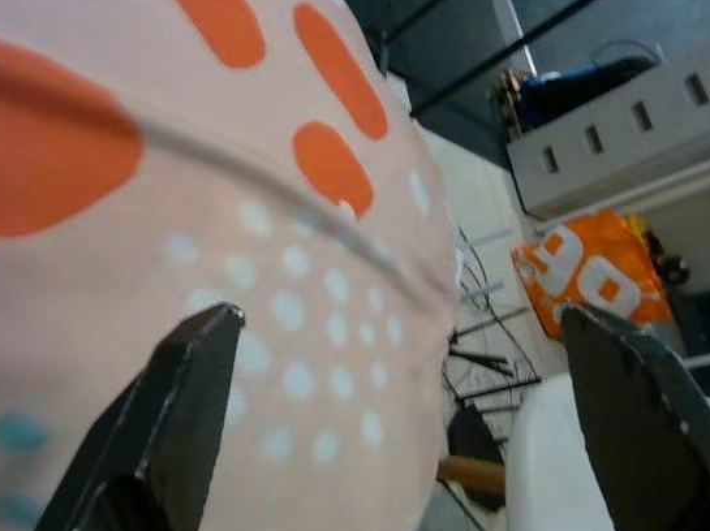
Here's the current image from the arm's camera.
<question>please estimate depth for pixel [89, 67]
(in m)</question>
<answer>0.145 metres.</answer>
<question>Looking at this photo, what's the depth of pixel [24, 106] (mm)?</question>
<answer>134 millimetres.</answer>
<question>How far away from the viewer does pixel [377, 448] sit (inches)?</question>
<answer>8.5 inches.</answer>
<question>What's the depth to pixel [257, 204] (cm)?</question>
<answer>18.7 centimetres.</answer>
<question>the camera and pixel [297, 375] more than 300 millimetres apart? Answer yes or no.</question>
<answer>No.</answer>
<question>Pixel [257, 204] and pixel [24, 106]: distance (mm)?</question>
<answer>74 millimetres.</answer>
